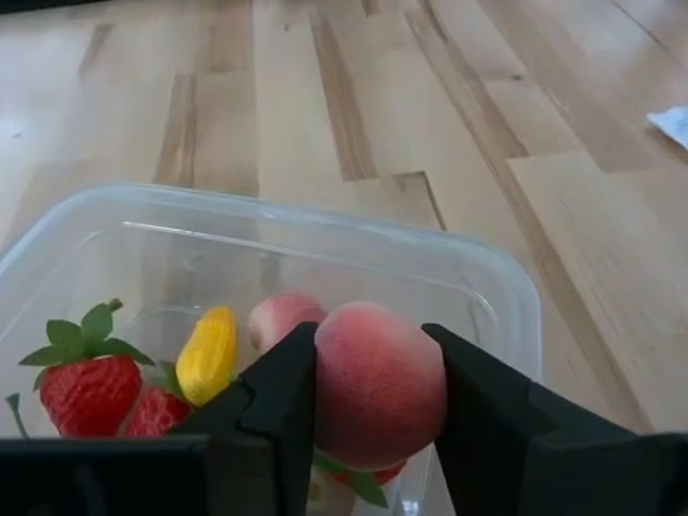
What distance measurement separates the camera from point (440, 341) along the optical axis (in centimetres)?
9.4

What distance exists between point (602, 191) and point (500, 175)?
0.05 meters

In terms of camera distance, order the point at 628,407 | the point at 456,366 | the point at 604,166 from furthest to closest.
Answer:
the point at 604,166 → the point at 628,407 → the point at 456,366

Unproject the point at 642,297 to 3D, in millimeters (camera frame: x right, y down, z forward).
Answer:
(134, 18, 212)

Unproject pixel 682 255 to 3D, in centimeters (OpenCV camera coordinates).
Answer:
(16.1, -0.1, 22.4)

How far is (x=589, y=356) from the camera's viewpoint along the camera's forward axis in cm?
19.8

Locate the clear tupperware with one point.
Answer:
(295, 220)

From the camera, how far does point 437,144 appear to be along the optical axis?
11.49 inches

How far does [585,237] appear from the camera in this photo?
236 mm

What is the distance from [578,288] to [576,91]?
168 millimetres

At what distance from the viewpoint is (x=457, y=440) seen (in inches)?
3.15

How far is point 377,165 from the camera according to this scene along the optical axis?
282 mm

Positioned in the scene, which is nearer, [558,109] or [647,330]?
[647,330]

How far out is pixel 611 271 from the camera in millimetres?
222

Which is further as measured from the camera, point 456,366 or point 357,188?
point 357,188

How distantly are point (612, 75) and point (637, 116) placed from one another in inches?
1.89

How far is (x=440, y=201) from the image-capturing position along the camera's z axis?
26.0cm
